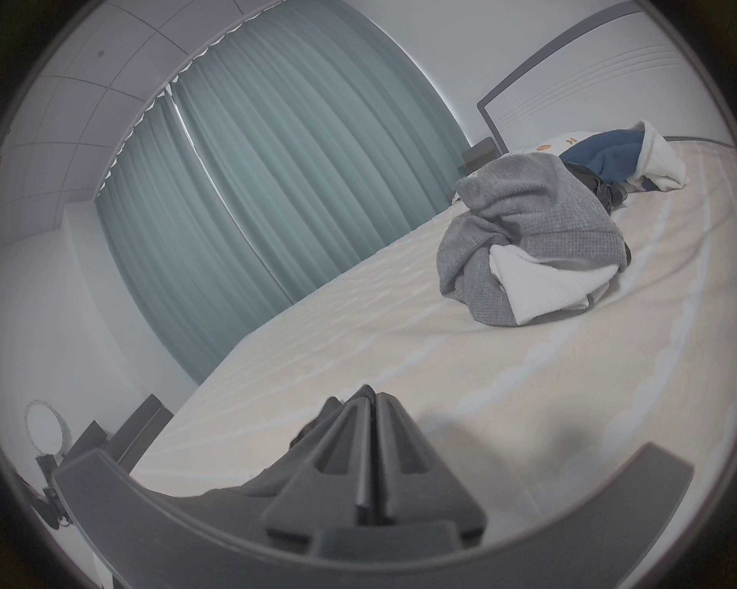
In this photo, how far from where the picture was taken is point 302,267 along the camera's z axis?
53.46 inches

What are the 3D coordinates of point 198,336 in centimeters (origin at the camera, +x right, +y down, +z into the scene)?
(-158.5, 39.7, 150.0)

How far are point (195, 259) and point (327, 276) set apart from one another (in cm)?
111.2

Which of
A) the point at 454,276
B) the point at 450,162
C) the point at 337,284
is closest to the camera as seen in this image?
the point at 454,276

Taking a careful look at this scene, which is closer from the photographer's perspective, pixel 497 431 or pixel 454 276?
pixel 497 431

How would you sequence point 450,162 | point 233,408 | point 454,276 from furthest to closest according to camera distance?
point 450,162, point 233,408, point 454,276

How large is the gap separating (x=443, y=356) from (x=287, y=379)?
26.6cm

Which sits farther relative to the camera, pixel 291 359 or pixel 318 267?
pixel 318 267

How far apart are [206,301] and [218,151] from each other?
119.2cm

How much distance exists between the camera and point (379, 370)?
0.207 m

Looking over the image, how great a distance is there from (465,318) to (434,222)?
0.748 meters

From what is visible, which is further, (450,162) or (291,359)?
(450,162)

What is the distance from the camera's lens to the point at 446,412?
0.124 metres

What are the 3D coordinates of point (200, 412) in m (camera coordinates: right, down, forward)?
(-0.468, 0.331, 0.403)

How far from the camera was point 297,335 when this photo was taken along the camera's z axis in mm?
514

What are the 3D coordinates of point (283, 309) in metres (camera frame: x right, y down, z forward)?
(-0.642, 0.115, 1.443)

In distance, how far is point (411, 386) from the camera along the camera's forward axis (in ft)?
0.538

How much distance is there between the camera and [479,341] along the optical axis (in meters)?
0.160

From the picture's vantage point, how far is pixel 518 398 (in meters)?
0.100

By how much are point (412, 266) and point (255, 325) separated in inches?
57.82

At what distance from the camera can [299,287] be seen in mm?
1399

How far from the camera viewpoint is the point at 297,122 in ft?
3.397

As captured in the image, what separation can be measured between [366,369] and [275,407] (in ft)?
0.510
